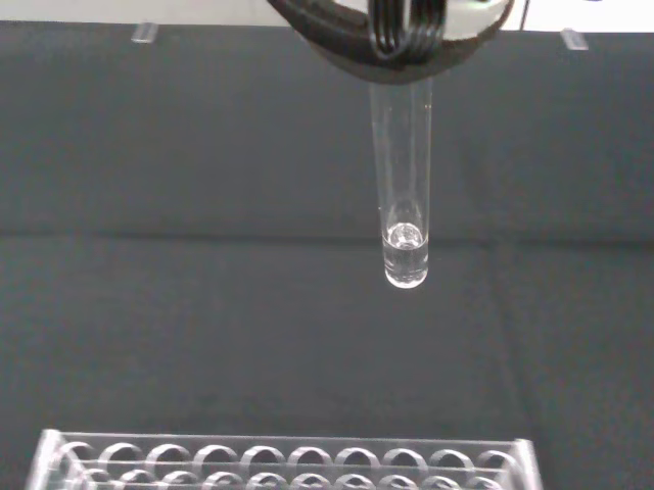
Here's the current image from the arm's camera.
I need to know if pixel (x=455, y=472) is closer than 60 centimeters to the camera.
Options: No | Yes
Yes
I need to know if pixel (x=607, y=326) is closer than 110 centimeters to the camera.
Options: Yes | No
Yes
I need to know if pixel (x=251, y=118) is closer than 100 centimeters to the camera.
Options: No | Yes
Yes
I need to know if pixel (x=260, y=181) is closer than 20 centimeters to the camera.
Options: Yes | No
No
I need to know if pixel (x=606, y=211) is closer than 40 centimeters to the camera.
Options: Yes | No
No
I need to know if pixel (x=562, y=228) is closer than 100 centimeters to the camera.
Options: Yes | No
Yes
